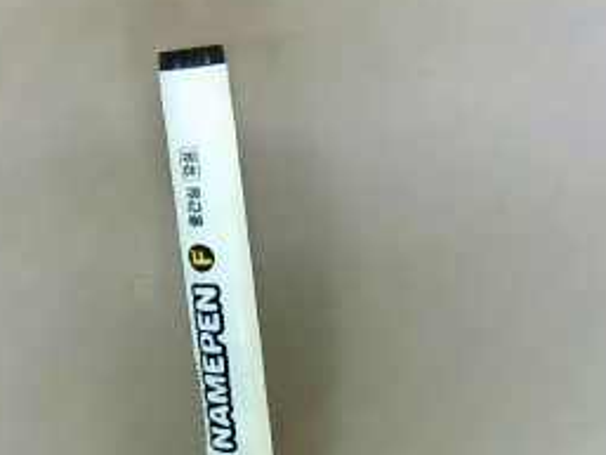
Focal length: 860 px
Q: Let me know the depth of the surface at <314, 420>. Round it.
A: 0.15 m
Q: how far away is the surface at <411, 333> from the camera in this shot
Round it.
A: 0.14 m
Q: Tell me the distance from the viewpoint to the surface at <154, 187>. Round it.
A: 0.13 m
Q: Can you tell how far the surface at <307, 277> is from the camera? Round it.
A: 0.14 m
